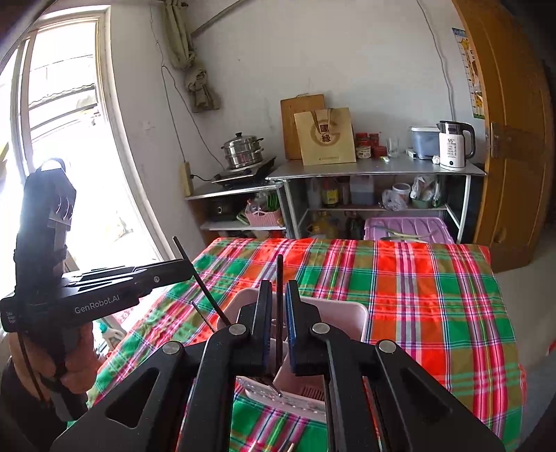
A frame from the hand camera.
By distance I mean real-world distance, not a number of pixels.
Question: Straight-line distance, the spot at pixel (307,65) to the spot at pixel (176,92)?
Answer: 93.9 cm.

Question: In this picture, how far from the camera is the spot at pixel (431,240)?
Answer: 94.4 cm.

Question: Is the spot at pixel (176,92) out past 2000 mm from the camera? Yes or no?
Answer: No.

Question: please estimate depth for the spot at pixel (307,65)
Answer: 109.6 cm.

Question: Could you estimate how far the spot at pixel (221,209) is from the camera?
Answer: 149.4 cm.

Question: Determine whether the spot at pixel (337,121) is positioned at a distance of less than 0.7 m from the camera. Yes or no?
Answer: No.

